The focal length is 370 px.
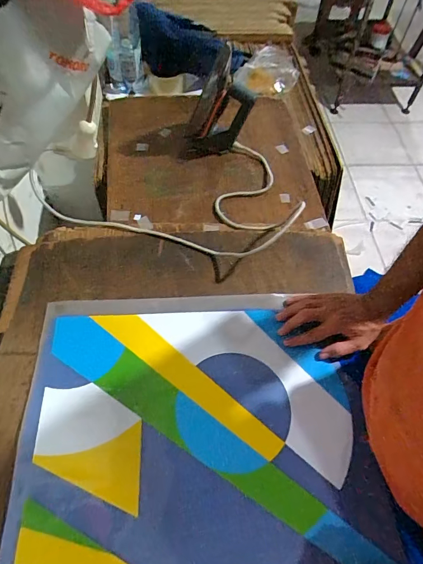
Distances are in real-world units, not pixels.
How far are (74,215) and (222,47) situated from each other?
684 millimetres

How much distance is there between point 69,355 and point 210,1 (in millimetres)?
1211

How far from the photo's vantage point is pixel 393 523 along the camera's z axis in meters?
0.472

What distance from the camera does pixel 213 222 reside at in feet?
2.439

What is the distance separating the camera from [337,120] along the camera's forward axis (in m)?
2.282

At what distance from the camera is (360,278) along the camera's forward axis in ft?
5.097

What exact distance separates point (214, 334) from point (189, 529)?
272 millimetres

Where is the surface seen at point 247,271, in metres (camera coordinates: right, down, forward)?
(0.066, -0.019, 0.686)

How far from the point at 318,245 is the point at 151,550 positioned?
1.866ft

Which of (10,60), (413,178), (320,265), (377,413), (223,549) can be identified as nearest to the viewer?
(10,60)

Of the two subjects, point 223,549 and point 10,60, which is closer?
point 10,60

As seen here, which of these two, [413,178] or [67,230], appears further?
[413,178]

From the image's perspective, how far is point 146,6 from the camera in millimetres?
820

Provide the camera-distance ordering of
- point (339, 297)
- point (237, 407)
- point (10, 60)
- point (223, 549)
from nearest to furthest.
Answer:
point (10, 60)
point (223, 549)
point (237, 407)
point (339, 297)

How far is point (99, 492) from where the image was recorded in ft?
1.603

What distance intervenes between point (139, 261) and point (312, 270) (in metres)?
0.326

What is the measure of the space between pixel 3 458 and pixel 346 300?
566 millimetres

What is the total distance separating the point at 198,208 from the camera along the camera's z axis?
0.757 m

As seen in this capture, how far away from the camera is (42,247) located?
2.258ft

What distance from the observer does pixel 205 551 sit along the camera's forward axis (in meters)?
0.460

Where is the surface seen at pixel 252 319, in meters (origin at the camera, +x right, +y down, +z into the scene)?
(0.069, 0.065, 0.629)

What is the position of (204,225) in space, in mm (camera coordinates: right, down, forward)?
(-14, -114, 737)
